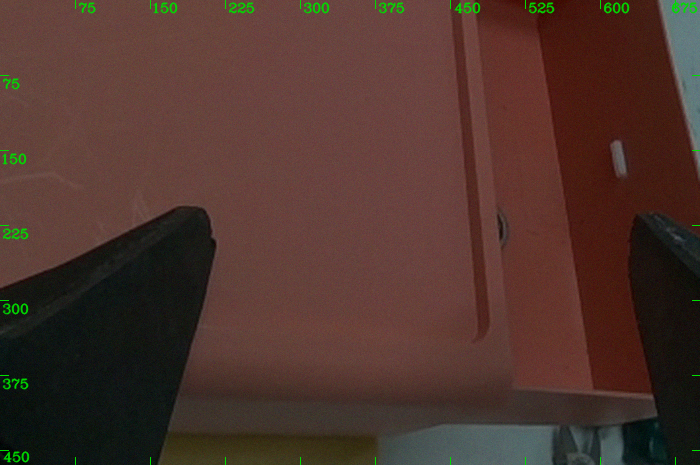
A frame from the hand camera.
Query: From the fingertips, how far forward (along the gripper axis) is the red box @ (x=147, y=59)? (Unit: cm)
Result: About 4.0 centimeters.
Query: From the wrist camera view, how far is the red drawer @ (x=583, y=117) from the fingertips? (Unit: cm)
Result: 17.5 centimeters away.
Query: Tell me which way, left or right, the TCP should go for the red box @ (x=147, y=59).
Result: Should be left.
